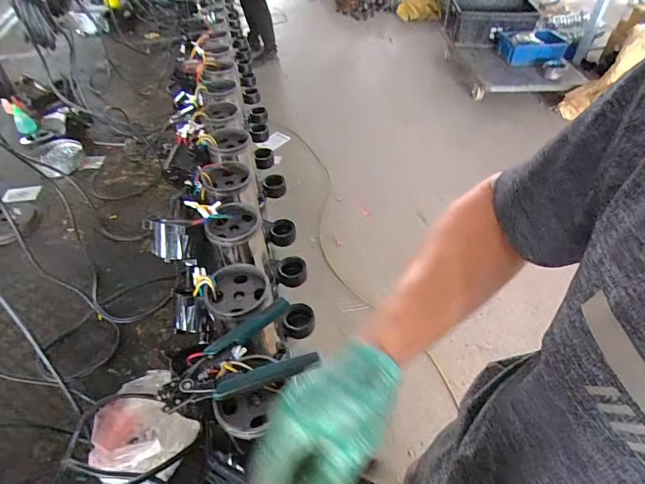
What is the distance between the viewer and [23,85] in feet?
3.981

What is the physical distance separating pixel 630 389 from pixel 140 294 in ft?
2.477

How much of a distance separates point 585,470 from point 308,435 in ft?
0.566

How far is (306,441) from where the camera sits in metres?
0.291

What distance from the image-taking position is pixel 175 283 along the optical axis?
790 millimetres

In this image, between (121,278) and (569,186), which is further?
(121,278)

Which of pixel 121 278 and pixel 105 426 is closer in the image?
pixel 105 426

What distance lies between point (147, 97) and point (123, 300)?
2.708 feet

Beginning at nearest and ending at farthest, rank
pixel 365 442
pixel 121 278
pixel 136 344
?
pixel 365 442, pixel 136 344, pixel 121 278

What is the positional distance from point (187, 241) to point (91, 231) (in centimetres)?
39.0

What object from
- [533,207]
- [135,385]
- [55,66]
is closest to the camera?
[533,207]

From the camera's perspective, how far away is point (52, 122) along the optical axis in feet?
3.614

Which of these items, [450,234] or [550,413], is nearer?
[550,413]

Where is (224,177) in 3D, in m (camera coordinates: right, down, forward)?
(-0.183, -0.121, 0.749)

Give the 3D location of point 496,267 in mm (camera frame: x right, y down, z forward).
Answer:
(173, 25, 400)

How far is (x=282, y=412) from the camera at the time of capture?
30.5cm

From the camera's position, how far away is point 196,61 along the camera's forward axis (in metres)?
1.085

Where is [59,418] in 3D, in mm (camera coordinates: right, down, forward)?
(-403, 271, 615)

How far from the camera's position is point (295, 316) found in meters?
0.708

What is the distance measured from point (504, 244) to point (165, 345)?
57.8 cm

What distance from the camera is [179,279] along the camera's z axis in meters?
0.794

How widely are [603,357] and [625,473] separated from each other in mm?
57

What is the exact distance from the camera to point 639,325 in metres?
0.203
